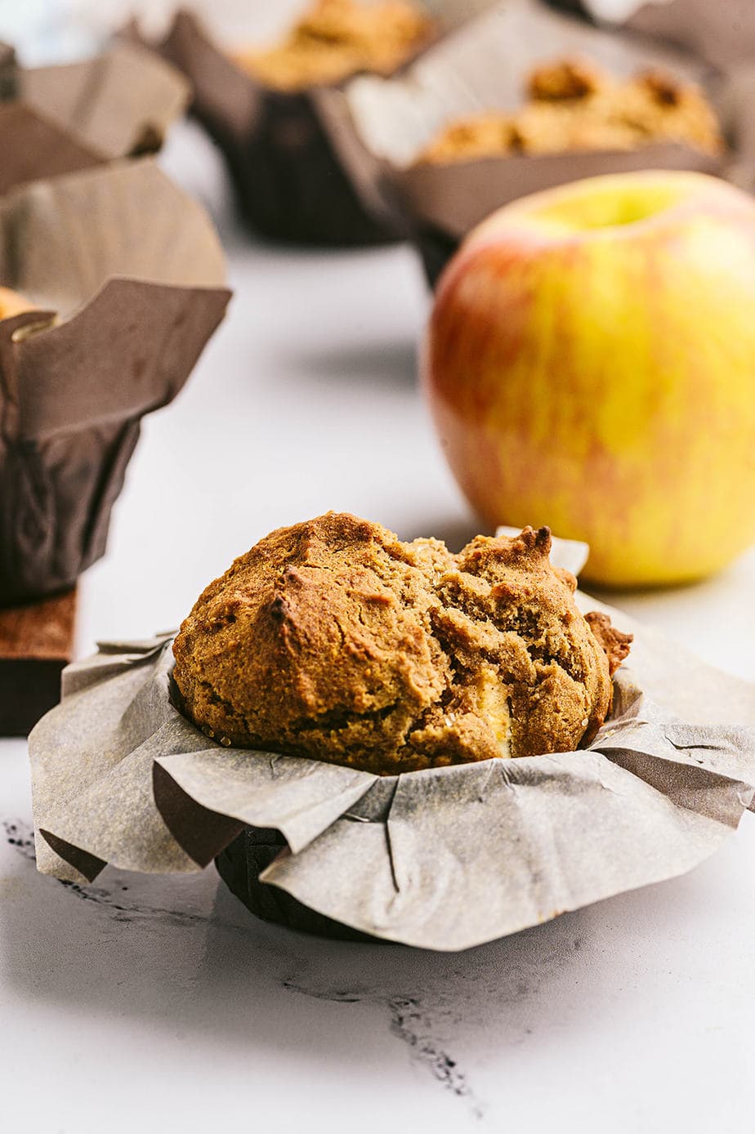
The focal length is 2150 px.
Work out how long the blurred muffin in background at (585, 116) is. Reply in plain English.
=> 7.7 cm end to end.
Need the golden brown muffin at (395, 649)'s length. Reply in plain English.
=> Around 6.8 cm, longest side.
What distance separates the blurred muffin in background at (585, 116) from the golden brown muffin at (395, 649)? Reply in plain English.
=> My estimate is 27.5 cm.
